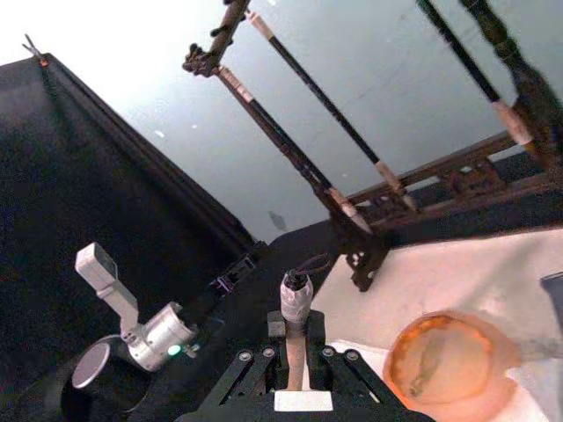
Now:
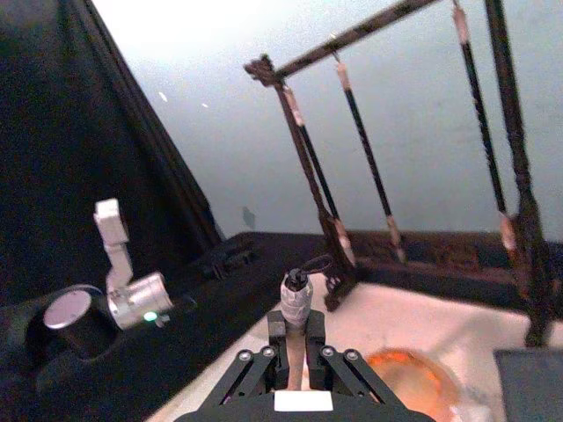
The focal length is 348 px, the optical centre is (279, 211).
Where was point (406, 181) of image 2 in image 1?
[407, 121]
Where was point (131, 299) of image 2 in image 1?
[148, 338]
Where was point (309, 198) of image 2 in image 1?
hidden
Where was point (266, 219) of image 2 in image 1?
[292, 216]
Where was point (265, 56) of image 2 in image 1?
[194, 46]
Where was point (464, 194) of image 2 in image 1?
[476, 109]
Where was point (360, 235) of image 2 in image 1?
[361, 196]
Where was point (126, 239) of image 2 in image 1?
[114, 280]
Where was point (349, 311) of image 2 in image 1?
[383, 284]
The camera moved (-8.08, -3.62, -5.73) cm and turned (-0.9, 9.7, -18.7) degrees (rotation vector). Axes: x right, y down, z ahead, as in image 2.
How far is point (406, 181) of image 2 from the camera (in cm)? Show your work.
Same point in image 1: (407, 121)
Lens distortion: small
Without the rotation = (407, 121) rotated by (0.9, -9.7, 18.7) degrees = (366, 154)
Disparity in x = 366 − 406 = -40 px
Pixels from centre = 366 − 279 = 87 px
Depth = (focal length × move right − pixels from centre × move ahead) ÷ disparity = (348 × (-8.08) − 87 × (-5.73)) ÷ (-40) = (-2811.84 − (-498.51)) ÷ (-40) = -2313.33 ÷ (-40) = 57.8 cm
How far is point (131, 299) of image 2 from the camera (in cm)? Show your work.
Same point in image 1: (148, 338)
Lens distortion: small
Without the rotation = (148, 338) rotated by (0.9, -9.7, 18.7) degrees = (40, 281)
Disparity in x = 40 − 131 = -91 px
Pixels from centre = 40 − 279 = -239 px
Depth = (focal length × move right − pixels from centre × move ahead) ÷ disparity = (348 × (-8.08) − (-239) × (-5.73)) ÷ (-91) = (-2811.84 − 1369.47) ÷ (-91) = -4181.31 ÷ (-91) = 45.9 cm
